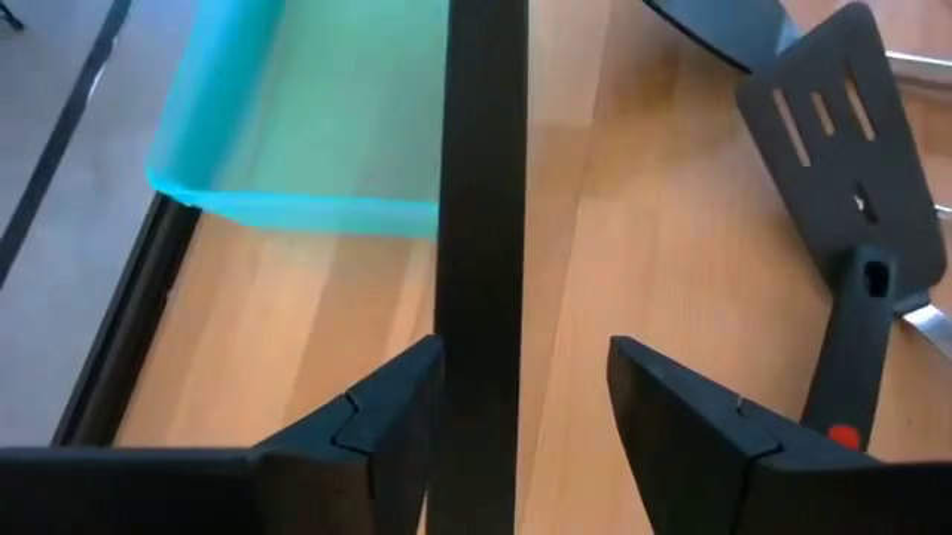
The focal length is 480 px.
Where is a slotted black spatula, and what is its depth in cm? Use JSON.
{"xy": [818, 101], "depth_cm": 25.0}
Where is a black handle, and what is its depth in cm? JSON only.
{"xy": [844, 387], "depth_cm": 21.2}
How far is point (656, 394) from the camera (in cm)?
8.1
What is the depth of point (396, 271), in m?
0.29
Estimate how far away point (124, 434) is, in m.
0.28
